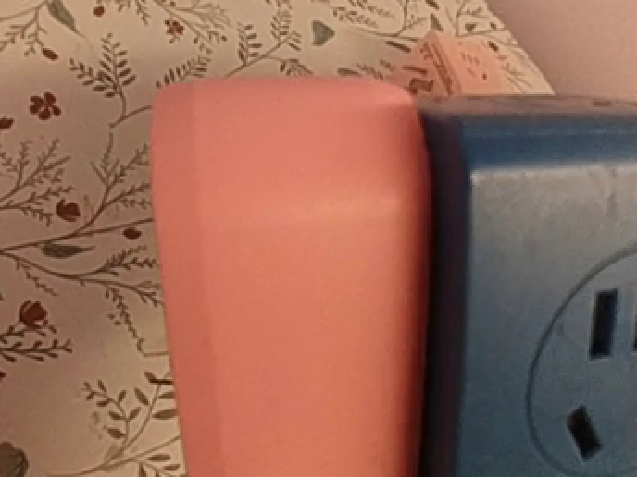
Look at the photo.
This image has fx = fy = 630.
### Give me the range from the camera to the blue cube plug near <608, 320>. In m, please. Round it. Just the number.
0.06

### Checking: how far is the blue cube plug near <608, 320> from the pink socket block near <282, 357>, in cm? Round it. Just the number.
4

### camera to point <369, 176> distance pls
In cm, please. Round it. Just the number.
6

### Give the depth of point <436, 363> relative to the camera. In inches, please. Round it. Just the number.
3

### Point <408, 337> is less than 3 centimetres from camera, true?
no

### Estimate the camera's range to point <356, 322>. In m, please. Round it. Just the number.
0.06

